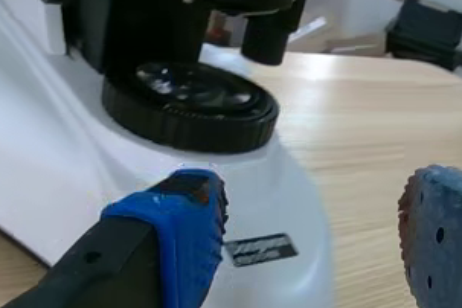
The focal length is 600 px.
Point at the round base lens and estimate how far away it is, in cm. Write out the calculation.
Location: (195, 99)
Opposite edges: (101, 97), (278, 115)
Span in pixels = √((278 − 101)² + (115 − 97)²) = 178 px
Physical span ≈ 6.1 cm
Depth = focal length × physical span / span in pixels = 600 × 6.1 / 178 = 20.6 cm
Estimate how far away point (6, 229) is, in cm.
22.5
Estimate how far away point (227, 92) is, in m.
0.214
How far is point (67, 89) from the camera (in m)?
0.218
